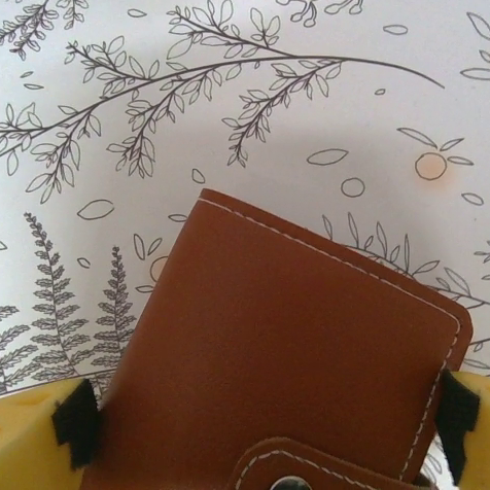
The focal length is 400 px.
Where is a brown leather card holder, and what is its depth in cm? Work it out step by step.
Position in the image: (288, 336)
Endpoints: (134, 333), (422, 462)
Span in the image = √((422 - 134)² + (462 - 333)²) = 316 px
Physical span ≈ 7.1 cm
Distance from the camera = focal length · physical span / span in the image = 400 · 7.1 / 316 = 9.0 cm
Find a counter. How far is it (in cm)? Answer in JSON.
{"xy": [238, 78], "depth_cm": 11.5}
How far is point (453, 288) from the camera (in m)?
0.107
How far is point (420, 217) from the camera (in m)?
0.109
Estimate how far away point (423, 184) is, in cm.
11.0
